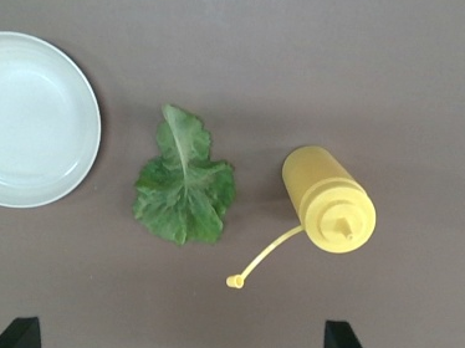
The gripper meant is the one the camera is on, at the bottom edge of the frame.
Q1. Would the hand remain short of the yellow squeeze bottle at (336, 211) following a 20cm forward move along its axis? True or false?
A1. true

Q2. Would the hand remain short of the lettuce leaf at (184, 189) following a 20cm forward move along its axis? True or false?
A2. true

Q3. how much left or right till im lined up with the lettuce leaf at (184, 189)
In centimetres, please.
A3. left: 2.6cm

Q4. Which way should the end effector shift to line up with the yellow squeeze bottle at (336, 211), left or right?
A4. right

